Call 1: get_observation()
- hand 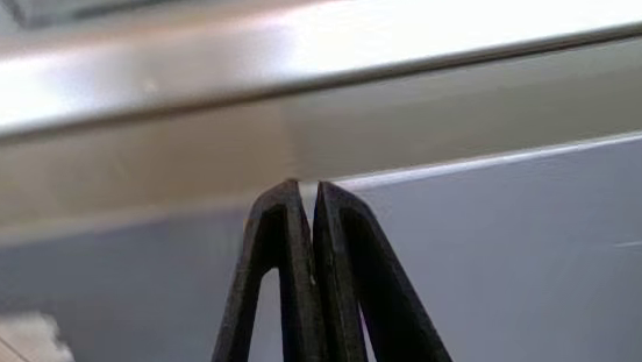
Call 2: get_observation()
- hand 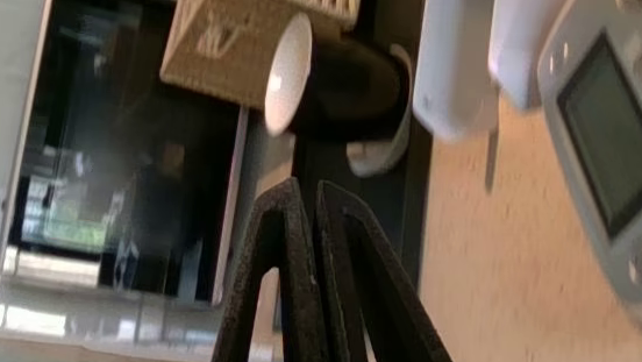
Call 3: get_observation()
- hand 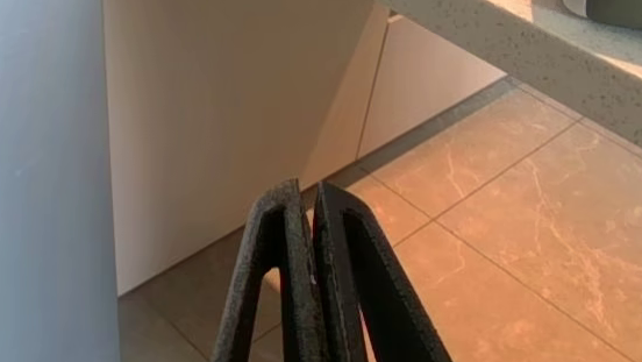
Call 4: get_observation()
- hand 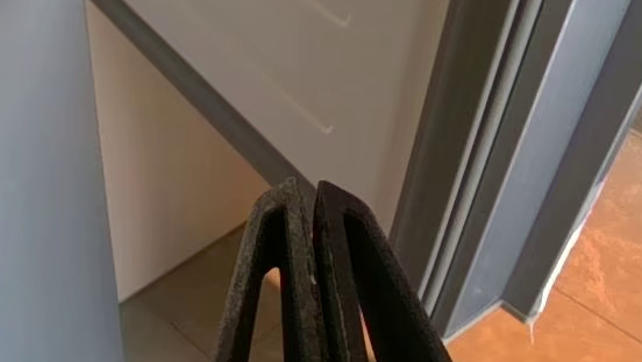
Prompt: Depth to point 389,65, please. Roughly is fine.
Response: 284 millimeters

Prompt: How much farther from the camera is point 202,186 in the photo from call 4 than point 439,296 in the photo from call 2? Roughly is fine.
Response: 672 millimeters

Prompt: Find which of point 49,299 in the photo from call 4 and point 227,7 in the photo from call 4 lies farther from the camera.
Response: point 49,299 in the photo from call 4

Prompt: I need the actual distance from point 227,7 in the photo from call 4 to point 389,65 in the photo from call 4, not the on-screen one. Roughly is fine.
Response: 119 millimeters

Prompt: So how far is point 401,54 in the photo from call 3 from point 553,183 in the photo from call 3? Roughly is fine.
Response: 501 millimeters

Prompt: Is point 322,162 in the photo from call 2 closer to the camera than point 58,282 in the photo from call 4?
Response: yes

